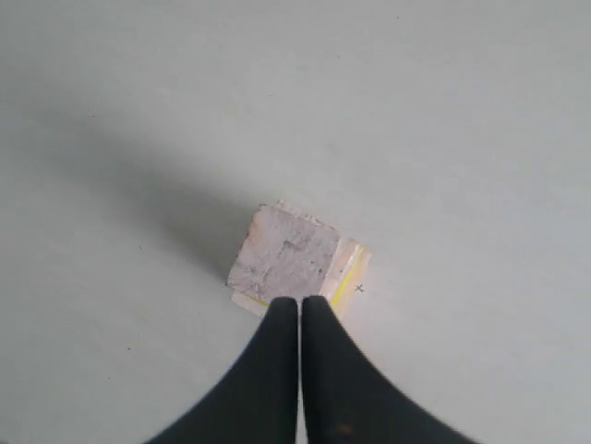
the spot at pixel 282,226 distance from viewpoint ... 205mm.
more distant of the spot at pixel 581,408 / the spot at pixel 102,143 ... The spot at pixel 102,143.
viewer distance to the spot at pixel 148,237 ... 450mm.
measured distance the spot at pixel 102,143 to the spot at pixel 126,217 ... 84mm.
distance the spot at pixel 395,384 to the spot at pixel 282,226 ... 260mm.
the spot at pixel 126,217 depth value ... 456mm.
